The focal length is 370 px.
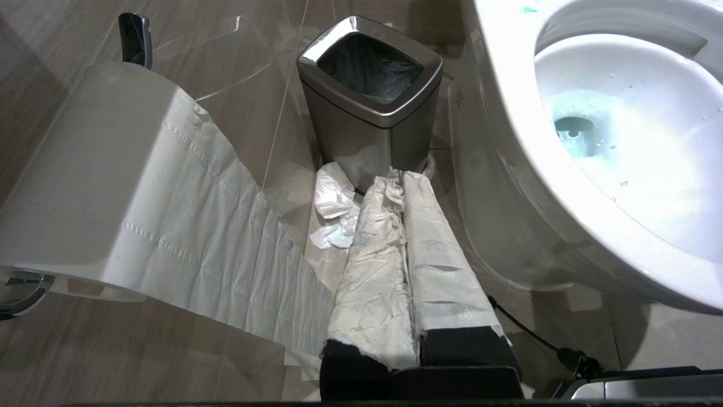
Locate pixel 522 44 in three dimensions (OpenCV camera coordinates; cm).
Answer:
(19.8, -20.2, 45.3)

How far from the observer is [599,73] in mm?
572

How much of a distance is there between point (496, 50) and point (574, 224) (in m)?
0.237

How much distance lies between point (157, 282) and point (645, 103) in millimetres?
683

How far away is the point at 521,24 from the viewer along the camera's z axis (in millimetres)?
467

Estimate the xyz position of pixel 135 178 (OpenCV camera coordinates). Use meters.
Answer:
(-0.100, -0.013, 0.161)

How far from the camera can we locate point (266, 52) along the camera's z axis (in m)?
0.543

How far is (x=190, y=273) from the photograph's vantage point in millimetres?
195

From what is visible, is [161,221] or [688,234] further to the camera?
[688,234]

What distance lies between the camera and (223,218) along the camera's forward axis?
22.9 cm

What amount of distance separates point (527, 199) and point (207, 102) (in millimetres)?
369

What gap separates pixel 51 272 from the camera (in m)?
0.138

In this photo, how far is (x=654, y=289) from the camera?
0.331 m

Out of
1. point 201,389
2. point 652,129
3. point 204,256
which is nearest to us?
point 204,256

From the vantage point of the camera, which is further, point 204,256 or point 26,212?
point 204,256

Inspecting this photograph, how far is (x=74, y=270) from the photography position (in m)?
0.139

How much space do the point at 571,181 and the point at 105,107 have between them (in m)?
0.379
